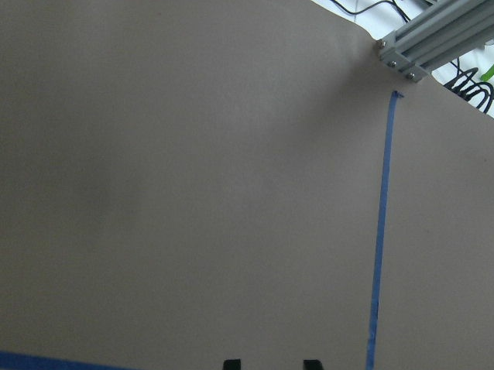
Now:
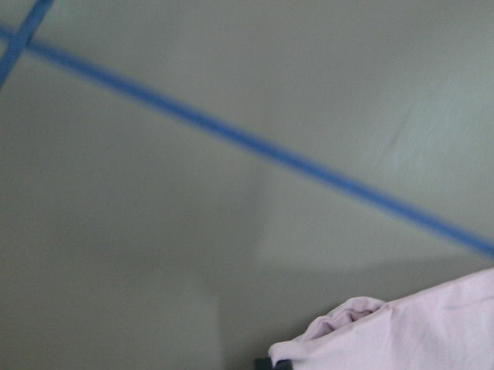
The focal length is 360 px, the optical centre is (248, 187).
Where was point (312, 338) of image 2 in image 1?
out of view
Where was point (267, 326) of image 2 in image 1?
out of view
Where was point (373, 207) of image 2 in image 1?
out of view
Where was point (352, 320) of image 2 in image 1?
out of view
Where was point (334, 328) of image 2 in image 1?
out of view
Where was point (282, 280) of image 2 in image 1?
out of view
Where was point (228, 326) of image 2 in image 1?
out of view
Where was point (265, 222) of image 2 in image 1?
out of view
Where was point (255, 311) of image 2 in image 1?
out of view
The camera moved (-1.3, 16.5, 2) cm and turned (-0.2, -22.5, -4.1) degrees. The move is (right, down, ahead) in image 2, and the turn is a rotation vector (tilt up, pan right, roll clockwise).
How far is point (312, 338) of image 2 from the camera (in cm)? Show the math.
Same point in image 1: out of view, so can't triangulate
Estimated depth ≈ 20.7 cm
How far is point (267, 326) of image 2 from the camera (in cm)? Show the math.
Same point in image 1: out of view, so can't triangulate
Estimated depth ≈ 21.3 cm
